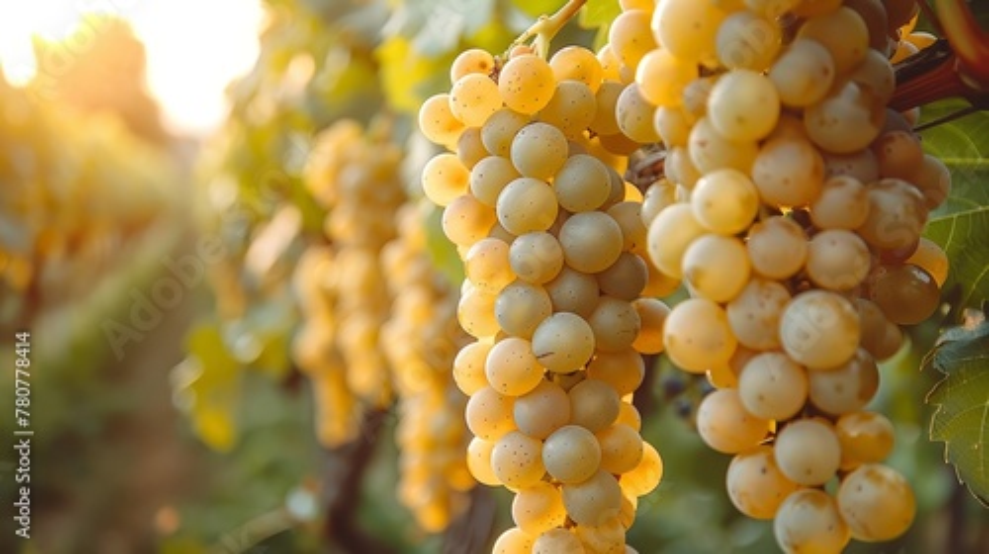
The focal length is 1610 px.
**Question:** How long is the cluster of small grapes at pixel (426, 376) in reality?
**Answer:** Around 0.14 m, longest side.

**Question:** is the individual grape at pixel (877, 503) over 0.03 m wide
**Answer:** No

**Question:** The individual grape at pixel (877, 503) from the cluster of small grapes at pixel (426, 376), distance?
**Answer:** About 0.38 m apart.

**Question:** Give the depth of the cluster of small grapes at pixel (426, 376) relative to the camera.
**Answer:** The depth is 0.69 m.

